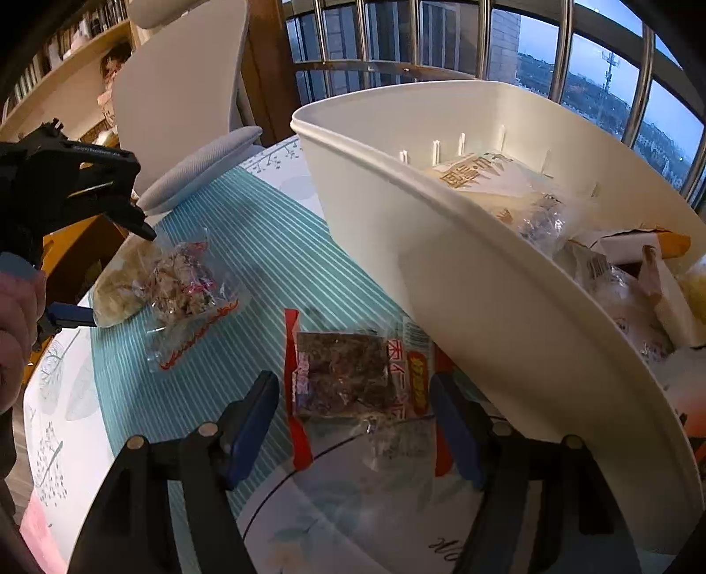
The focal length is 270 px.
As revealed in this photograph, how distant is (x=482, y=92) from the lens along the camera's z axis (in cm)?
17.0

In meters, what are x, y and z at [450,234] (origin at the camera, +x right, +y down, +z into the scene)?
(0.027, -0.019, 0.071)

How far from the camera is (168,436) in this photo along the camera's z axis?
0.118 meters

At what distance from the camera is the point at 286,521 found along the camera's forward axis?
95 millimetres

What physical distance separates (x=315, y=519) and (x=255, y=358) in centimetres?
9.1

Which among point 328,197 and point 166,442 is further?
point 328,197

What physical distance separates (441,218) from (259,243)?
15.5cm

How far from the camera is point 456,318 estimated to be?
9.9 centimetres

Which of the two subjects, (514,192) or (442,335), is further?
(514,192)

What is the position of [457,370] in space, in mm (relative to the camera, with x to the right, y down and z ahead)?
(52, 34, 126)

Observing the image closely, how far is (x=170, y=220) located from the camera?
0.756 feet

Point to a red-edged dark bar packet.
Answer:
(348, 375)

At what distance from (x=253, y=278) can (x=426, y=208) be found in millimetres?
134

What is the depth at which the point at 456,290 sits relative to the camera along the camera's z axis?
3.44 inches

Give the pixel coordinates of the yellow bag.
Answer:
[118,282]

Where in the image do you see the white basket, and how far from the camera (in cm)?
(463, 282), 8.1 cm

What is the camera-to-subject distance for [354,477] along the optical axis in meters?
0.106

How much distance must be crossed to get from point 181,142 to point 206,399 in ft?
1.856

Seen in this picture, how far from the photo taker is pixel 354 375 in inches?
4.46

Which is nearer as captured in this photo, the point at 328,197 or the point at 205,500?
the point at 205,500
